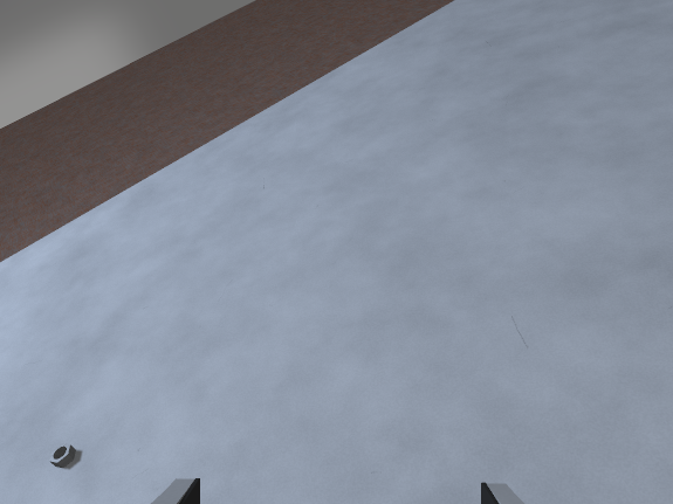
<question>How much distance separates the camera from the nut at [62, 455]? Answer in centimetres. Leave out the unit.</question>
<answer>26.8</answer>
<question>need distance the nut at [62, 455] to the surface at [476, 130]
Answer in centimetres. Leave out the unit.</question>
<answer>31.7</answer>
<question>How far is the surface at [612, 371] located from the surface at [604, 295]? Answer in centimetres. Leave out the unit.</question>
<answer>4.1</answer>
